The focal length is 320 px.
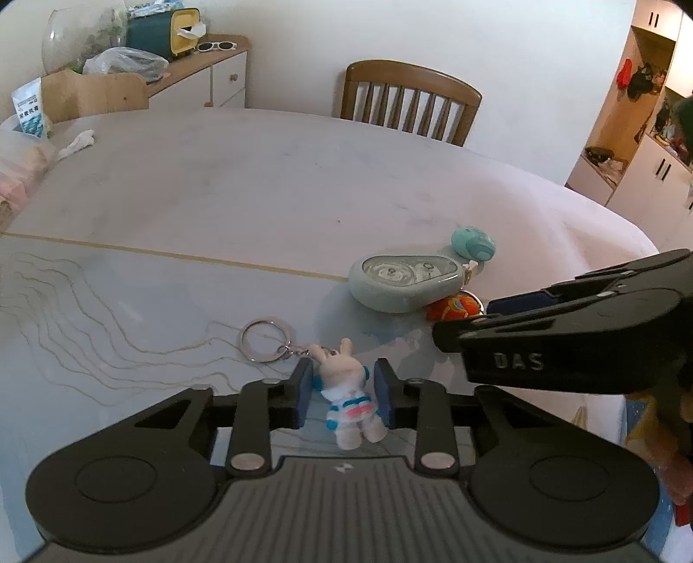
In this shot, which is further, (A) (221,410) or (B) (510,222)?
(B) (510,222)

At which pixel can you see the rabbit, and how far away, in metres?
(350, 392), 0.151 metres

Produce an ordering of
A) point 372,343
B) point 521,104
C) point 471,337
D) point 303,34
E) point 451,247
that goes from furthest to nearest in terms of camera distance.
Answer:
point 521,104 > point 303,34 > point 451,247 > point 372,343 > point 471,337

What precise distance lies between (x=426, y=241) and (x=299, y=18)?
0.950 m

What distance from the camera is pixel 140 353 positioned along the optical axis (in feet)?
0.526

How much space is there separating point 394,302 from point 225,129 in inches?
12.82

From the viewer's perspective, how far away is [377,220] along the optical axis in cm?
27.6

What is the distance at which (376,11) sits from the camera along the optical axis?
2.342 feet

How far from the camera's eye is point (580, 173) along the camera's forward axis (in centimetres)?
222.8

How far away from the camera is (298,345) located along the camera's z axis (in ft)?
0.603

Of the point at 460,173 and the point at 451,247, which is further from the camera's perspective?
the point at 460,173

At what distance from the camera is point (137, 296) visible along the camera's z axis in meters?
0.185

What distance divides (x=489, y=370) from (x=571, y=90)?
1.284 metres

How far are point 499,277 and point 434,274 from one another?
9.3cm

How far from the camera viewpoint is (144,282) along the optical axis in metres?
0.193

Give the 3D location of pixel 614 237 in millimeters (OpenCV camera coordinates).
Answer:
(436, -83, 380)

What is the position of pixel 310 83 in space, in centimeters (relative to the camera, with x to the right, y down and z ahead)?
(-10.9, -67.6, 91.1)

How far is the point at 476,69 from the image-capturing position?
0.824 meters
